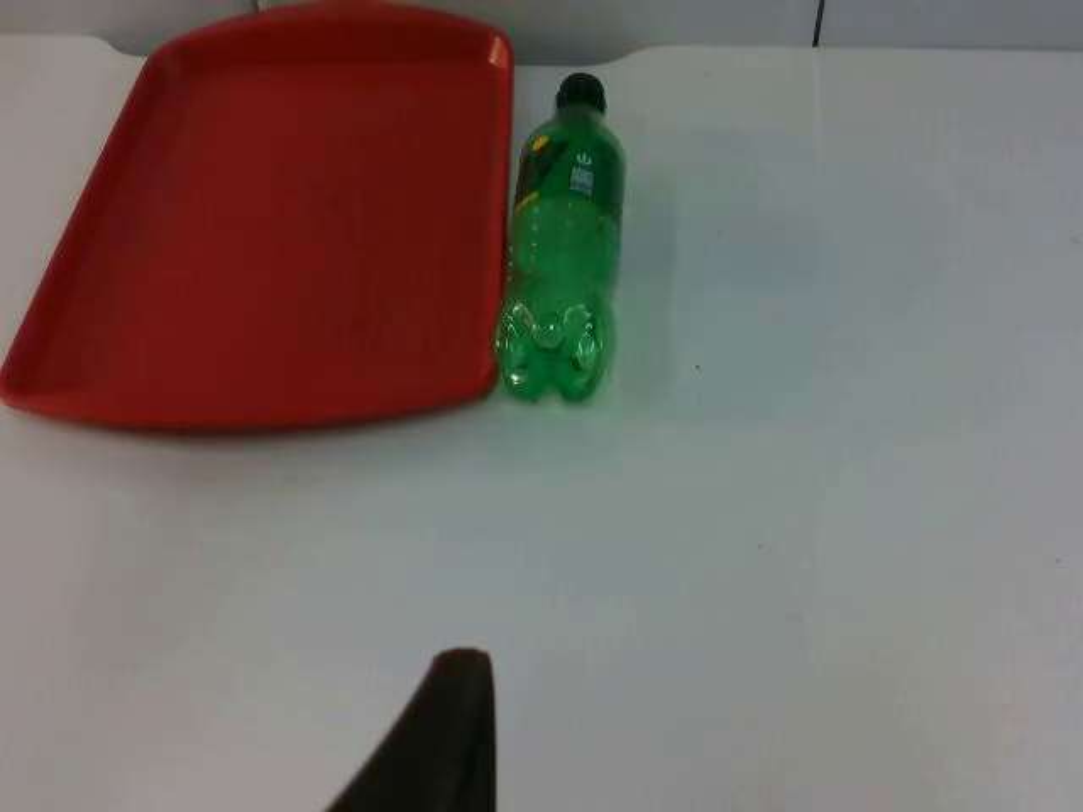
**Question:** Which is nearer to the camera, would you say: the bottle near [564, 237] or the tray near [271, 220]? Reply in plain English.
**Answer:** The bottle, I think.

**Question:** the bottle near [564, 237], width
[inches] Reply in plain English.
**Answer:** Around 2.3 inches across.

